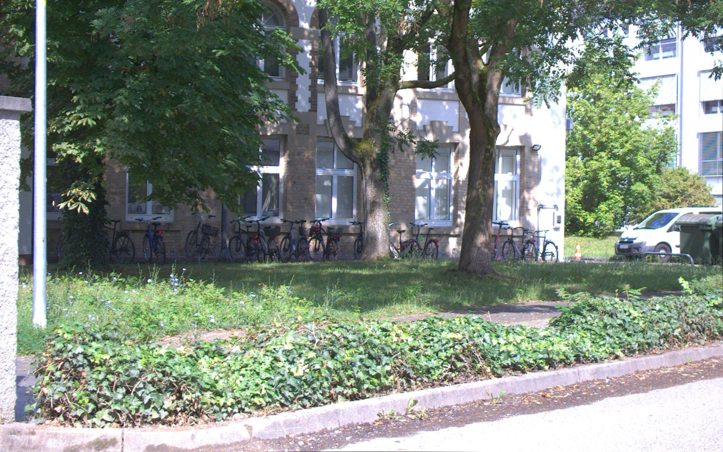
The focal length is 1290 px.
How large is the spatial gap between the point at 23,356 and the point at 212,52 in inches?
430

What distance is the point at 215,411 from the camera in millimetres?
7616

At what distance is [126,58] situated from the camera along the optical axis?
17.8 metres

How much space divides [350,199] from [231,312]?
2070 cm

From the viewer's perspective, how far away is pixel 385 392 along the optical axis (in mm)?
8662

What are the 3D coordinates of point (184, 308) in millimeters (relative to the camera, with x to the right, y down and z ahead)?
(-1925, 950, 14227)

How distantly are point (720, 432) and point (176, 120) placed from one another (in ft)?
45.2

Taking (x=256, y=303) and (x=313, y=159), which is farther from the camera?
(x=313, y=159)

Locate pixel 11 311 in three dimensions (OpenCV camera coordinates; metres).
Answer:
(-1.96, 0.51, 7.27)

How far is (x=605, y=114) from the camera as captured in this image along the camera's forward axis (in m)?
51.7

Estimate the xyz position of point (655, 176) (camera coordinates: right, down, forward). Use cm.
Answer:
(1195, -181, 5200)

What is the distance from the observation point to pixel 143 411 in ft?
24.2

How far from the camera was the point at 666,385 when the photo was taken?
1069 cm

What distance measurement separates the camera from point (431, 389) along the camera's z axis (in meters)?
9.07

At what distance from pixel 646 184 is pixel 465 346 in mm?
43365

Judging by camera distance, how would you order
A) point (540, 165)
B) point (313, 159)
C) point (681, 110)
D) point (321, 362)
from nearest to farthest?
point (321, 362) → point (313, 159) → point (540, 165) → point (681, 110)

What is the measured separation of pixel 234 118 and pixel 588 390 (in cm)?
1056

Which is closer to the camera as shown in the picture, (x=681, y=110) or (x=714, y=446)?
(x=714, y=446)

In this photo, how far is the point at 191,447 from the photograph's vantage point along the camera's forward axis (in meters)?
7.19

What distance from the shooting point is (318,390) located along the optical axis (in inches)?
321

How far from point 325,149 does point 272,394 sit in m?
26.0

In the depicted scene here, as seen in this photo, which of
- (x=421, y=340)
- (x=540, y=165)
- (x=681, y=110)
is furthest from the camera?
(x=681, y=110)

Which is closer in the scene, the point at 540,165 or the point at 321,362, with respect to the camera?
the point at 321,362
